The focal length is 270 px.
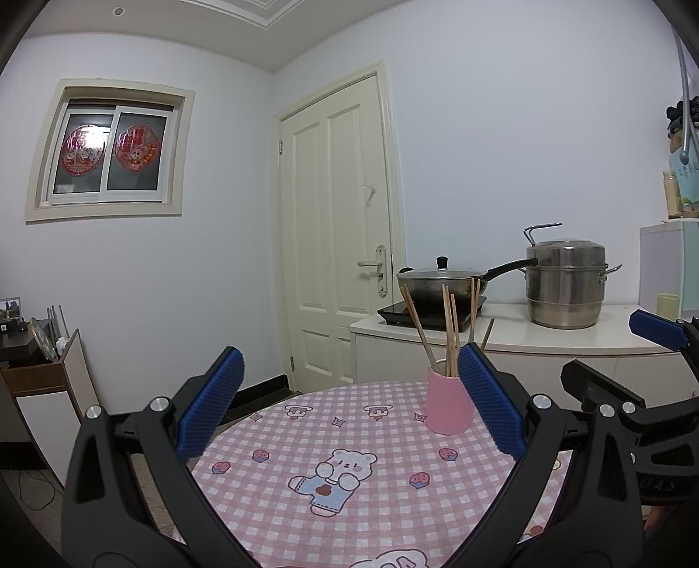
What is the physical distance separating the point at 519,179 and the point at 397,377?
0.87 metres

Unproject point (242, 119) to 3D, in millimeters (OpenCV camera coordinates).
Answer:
(-770, -1065, 1587)

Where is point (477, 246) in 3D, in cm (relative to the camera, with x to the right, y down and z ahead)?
(51.8, -9.5, 102.6)

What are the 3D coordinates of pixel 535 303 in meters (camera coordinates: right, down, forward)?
(0.530, 0.098, 0.647)

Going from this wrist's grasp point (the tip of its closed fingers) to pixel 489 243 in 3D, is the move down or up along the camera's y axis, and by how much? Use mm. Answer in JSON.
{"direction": "up", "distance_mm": 141}

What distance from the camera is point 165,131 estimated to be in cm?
124.1

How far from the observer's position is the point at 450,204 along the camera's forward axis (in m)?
1.08

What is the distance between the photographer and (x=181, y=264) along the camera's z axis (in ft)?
4.38

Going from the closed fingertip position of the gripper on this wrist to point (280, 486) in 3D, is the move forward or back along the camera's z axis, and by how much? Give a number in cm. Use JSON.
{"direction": "forward", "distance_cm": 12.4}

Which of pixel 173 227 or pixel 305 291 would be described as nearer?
pixel 173 227

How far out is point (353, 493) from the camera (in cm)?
24.8

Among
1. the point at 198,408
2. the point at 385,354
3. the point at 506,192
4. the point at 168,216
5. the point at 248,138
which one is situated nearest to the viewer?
the point at 198,408

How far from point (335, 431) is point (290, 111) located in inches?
75.45

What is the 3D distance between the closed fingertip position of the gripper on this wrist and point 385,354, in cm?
66.3

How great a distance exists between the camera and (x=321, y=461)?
1.032ft

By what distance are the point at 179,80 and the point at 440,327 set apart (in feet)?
6.62

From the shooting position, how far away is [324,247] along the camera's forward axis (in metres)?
1.55

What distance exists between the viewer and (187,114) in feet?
4.16

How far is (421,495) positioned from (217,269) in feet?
5.22

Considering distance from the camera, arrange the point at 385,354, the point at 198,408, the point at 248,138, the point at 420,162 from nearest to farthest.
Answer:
the point at 198,408 < the point at 385,354 < the point at 420,162 < the point at 248,138

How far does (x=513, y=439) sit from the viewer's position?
62mm

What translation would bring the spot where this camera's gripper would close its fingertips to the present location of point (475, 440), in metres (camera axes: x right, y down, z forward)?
(0.190, 0.226, 0.190)

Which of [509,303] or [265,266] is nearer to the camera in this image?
[509,303]

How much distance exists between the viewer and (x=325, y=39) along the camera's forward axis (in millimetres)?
1427

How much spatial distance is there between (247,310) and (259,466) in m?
1.48

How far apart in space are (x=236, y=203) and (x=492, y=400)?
178.9 cm

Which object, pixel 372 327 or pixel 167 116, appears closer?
pixel 372 327
